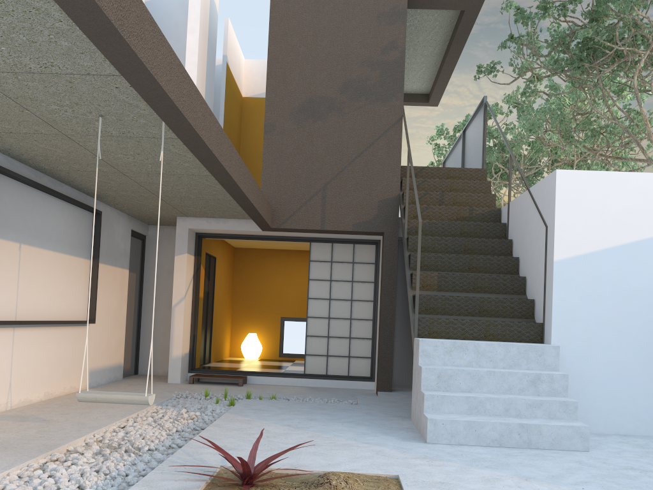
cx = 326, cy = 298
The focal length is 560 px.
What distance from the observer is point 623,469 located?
3.54m

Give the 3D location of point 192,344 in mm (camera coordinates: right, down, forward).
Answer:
(-1842, 631, 7727)

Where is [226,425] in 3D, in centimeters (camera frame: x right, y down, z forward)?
(-79, 99, 440)

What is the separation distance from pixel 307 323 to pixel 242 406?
2.57m

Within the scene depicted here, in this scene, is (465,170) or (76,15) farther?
(465,170)

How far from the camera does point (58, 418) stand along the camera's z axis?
466 cm

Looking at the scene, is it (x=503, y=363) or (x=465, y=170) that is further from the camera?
(x=465, y=170)

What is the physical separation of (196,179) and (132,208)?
201 cm

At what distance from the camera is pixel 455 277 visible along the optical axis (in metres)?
5.54

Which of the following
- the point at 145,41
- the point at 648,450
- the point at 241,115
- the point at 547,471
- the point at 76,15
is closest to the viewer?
the point at 76,15

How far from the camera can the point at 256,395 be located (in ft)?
21.6

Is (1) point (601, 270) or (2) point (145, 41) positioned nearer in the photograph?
(2) point (145, 41)

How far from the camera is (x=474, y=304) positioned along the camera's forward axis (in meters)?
5.26

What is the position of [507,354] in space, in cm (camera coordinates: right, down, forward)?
(150, 46, 466)

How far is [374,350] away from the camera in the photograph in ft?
25.1

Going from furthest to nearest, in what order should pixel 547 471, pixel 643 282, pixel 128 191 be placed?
pixel 128 191, pixel 643 282, pixel 547 471

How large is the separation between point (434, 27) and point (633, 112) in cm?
301

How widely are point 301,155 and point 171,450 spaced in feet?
14.4

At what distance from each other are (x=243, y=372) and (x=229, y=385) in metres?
0.44

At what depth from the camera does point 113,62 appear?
255cm

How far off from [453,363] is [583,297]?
4.22 feet

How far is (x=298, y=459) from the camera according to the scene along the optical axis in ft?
11.3

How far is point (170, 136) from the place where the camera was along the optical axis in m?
4.06
